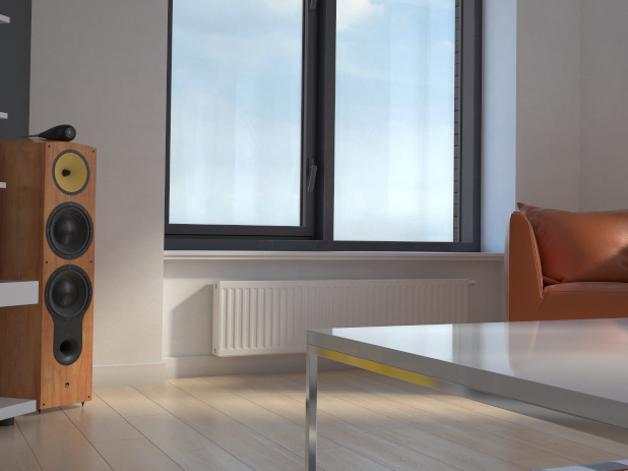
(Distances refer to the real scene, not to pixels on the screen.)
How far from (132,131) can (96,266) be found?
24.4 inches

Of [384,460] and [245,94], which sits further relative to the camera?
[245,94]

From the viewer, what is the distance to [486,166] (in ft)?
17.0

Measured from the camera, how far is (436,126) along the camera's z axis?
5264 mm

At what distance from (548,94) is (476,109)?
0.43 metres

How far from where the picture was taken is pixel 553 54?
503cm

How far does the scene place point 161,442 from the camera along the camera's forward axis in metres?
2.94

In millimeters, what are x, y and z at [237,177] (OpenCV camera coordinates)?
(-403, -306, 4778)

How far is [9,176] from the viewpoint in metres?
3.46

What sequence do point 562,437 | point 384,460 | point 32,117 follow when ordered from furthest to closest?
1. point 32,117
2. point 562,437
3. point 384,460

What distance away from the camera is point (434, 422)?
325 cm

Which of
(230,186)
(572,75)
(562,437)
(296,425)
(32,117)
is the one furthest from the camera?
(572,75)

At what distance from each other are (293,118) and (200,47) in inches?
24.3

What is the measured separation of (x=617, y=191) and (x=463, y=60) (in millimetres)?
1185

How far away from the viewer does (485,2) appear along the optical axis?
522 cm

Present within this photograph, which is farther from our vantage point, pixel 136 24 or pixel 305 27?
pixel 305 27

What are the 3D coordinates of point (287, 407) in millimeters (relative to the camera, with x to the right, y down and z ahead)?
(-104, 672, 3555)

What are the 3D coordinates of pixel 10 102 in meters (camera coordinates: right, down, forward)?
(-1.26, -0.55, 3.81)

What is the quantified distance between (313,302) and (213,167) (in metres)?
0.89

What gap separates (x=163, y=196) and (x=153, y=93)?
18.6 inches

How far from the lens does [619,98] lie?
502 cm

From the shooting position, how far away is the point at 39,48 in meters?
3.94

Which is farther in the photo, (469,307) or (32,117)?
(469,307)
